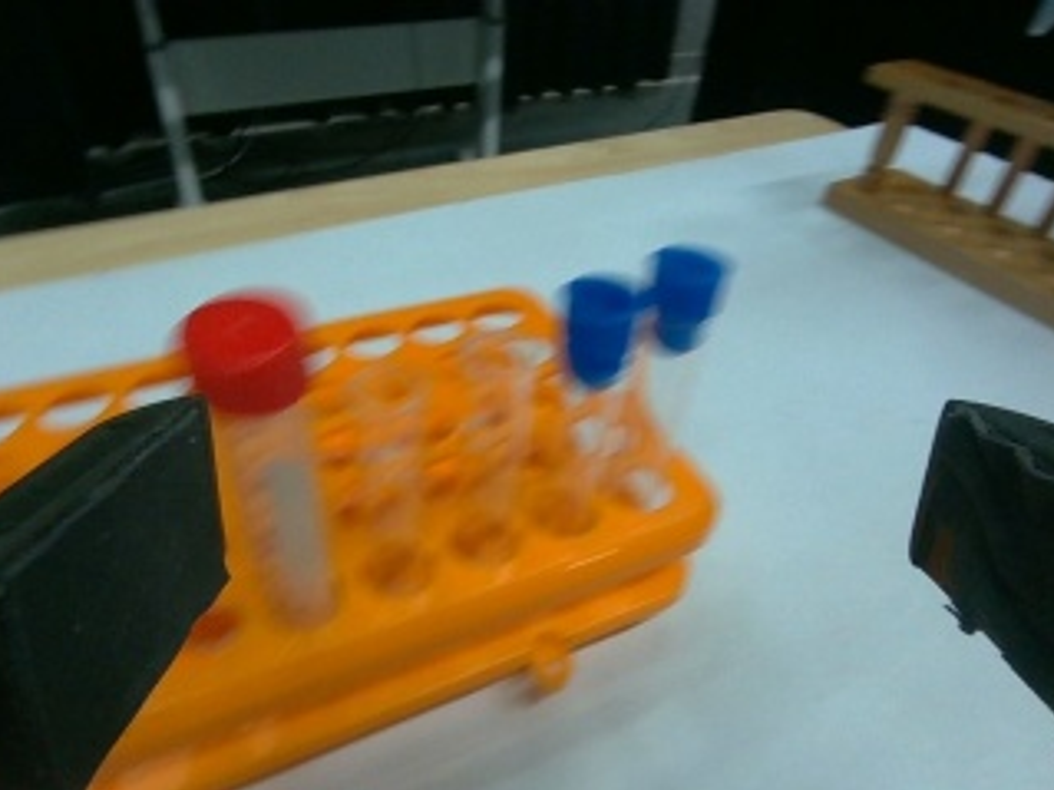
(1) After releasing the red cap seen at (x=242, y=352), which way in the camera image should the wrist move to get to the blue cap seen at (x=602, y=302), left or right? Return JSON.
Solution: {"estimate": "right"}
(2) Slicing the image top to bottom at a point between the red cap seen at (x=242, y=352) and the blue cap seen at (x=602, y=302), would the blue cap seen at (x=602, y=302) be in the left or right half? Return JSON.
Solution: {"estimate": "right"}
